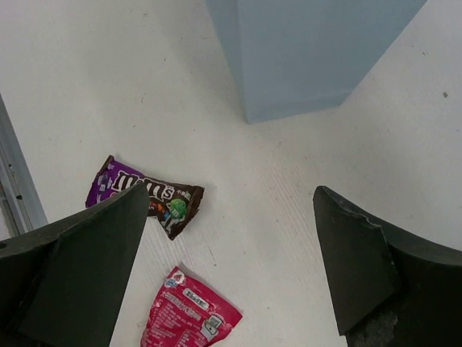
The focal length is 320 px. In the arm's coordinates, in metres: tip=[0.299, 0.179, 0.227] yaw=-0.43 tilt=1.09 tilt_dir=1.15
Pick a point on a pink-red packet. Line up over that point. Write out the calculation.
Pink-red packet: pixel (190, 316)
Where the gripper would land: (240, 209)
Error right in the picture ≈ -0.050 m
Error up in the picture ≈ -0.112 m
Picture right, in the arm's axes = (cos(yaw), sin(yaw)) = (cos(-0.43), sin(-0.43)) = (0.909, -0.417)
Picture up, in the arm's axes = (-sin(yaw), cos(yaw)) = (0.417, 0.909)
Move = error right * picture right + error up * picture up = -0.050 * (0.909, -0.417) + (-0.112) * (0.417, 0.909) = (-0.092, -0.081) m
Target = tip + move = (0.299, 0.179) + (-0.092, -0.081) = (0.207, 0.098) m
Length of the move = sqrt((-0.092)^2 + (-0.081)^2) = 0.123 m
Lined up to begin with (within 0.02 m)? 0.123 >= 0.02, so no
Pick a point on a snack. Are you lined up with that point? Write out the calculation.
Snack: pixel (174, 201)
Where the gripper would land: (240, 209)
Error right in the picture ≈ -0.066 m
Error up in the picture ≈ 0.007 m
Picture right, in the arm's axes = (cos(yaw), sin(yaw)) = (cos(-0.43), sin(-0.43)) = (0.909, -0.417)
Picture up, in the arm's axes = (-sin(yaw), cos(yaw)) = (0.417, 0.909)
Move = error right * picture right + error up * picture up = -0.066 * (0.909, -0.417) + 0.007 * (0.417, 0.909) = (-0.057, 0.034) m
Target = tip + move = (0.299, 0.179) + (-0.057, 0.034) = (0.242, 0.213) m
Length of the move = sqrt((-0.057)^2 + 0.034^2) = 0.066 m
Lined up (within 0.02 m)? 0.066 >= 0.02, so no
